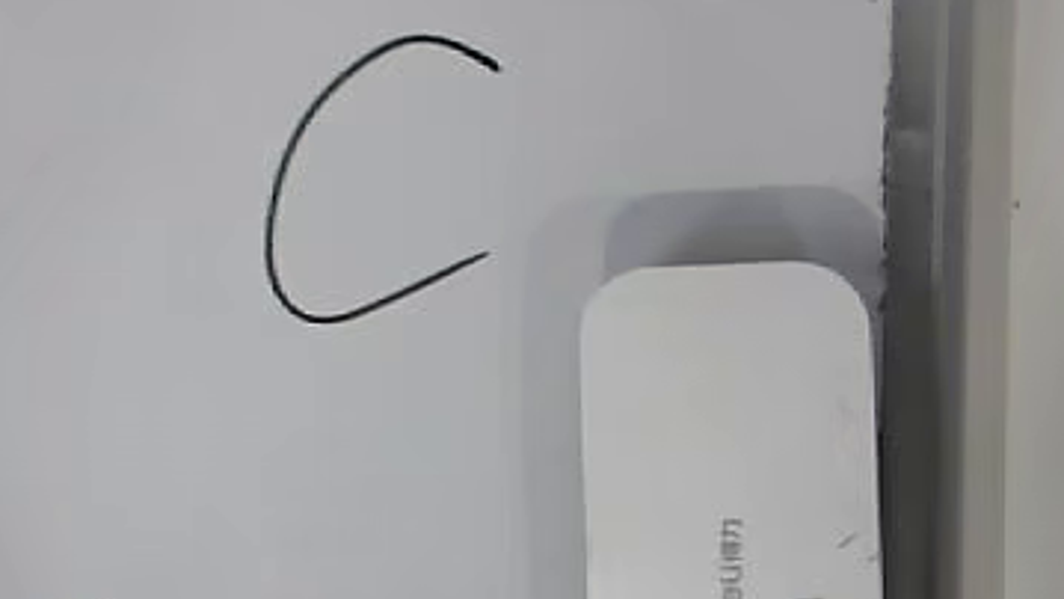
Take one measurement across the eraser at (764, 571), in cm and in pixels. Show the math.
Real size ≈ 6.5 cm
Endpoints: (584, 575), (877, 569)
Apparent size = √((877 - 584)² + (575 - 569)²) = 293 px
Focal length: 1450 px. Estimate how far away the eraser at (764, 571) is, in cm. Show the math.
Distance from the camera = focal length · real size / apparent size = 1450 · 6.5 / 293 = 32.2 cm
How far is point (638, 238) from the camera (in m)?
0.333
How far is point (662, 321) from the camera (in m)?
0.327
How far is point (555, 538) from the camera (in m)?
0.341
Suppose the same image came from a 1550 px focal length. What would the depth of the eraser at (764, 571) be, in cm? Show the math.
Distance from the camera = focal length · real size / apparent size = 1550 · 6.5 / 293 = 34.4 cm
